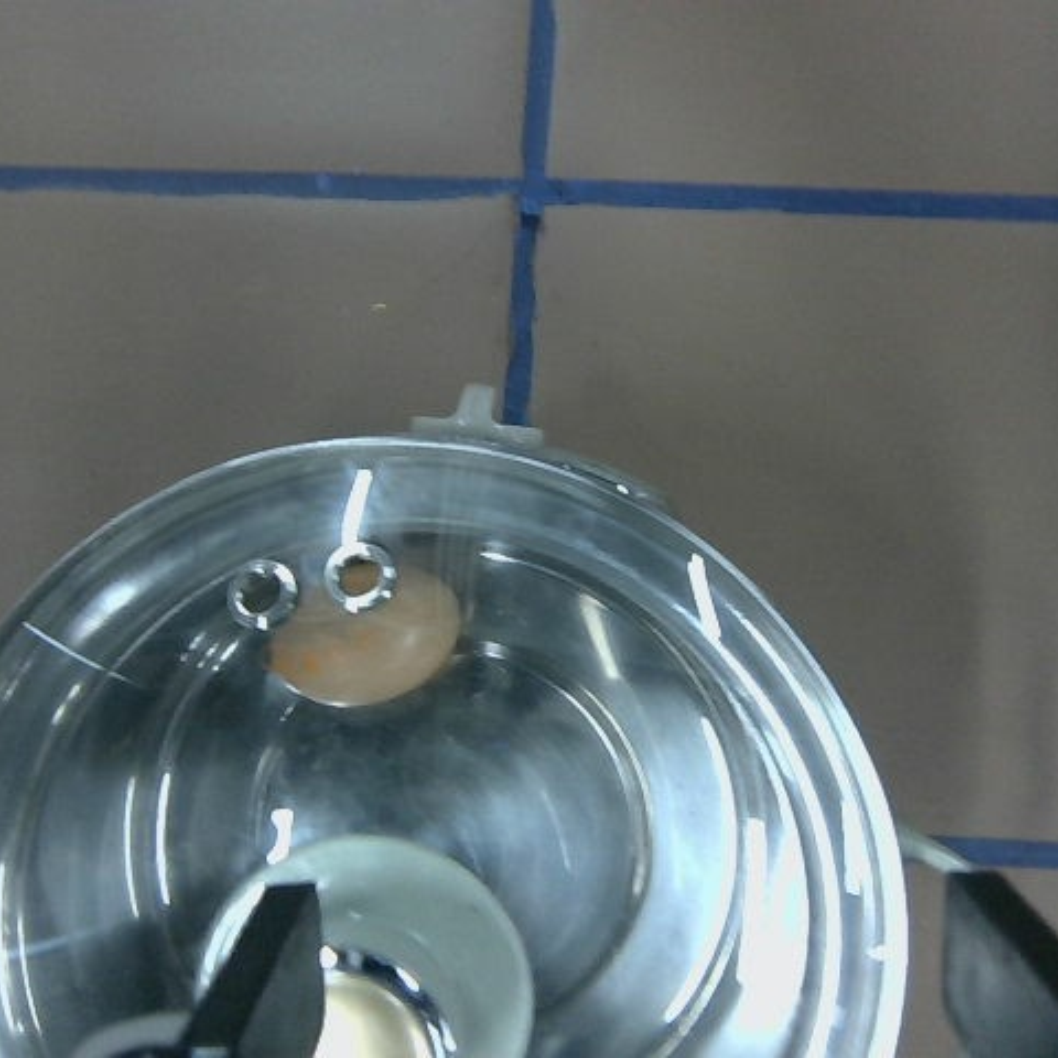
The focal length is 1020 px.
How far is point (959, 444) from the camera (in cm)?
37.4
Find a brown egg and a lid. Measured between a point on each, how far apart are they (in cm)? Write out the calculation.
Brown egg: pixel (347, 660), depth ≈ 31.4 cm
Lid: pixel (448, 649), depth ≈ 32.2 cm
Offset across the image ≈ 3.0 cm
Depth offset = 32.2 − 31.4 = 0.8 cm
Total distance = √(offset across the image² + depth offset²) = √(3.0² + 0.8²) = 3.1 cm
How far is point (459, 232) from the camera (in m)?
0.383
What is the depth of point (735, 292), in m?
0.379
